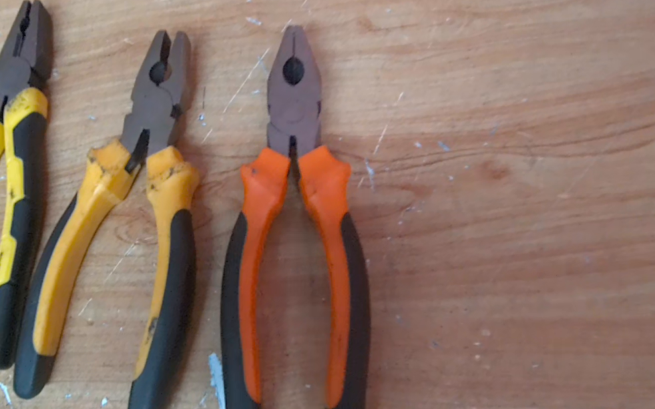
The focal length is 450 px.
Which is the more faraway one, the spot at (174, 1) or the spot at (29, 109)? the spot at (174, 1)
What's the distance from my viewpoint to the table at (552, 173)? ~20.5 cm
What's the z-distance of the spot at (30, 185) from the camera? ~18.1 cm
